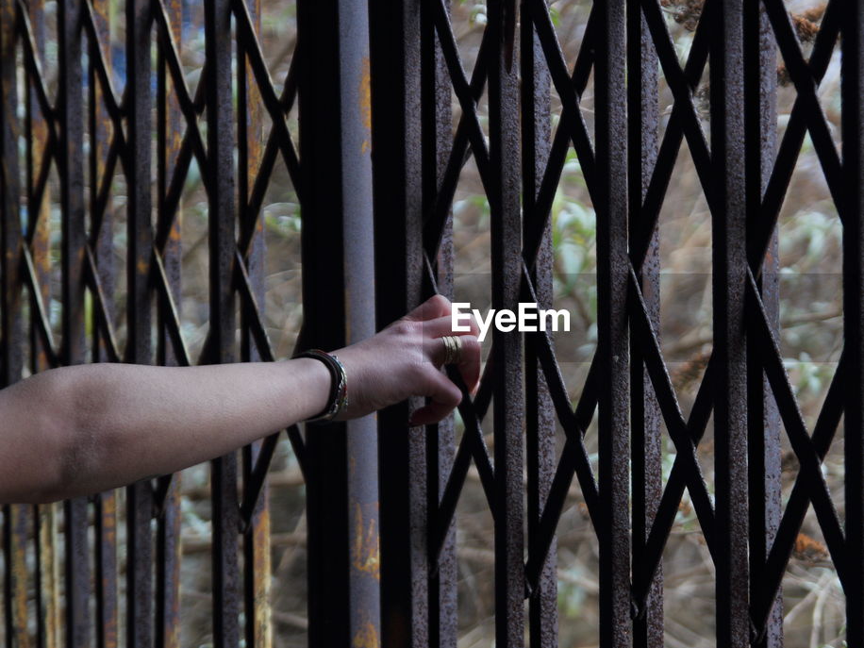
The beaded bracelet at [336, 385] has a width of 5.8 cm.
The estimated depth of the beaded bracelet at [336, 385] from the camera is 119.4 cm.
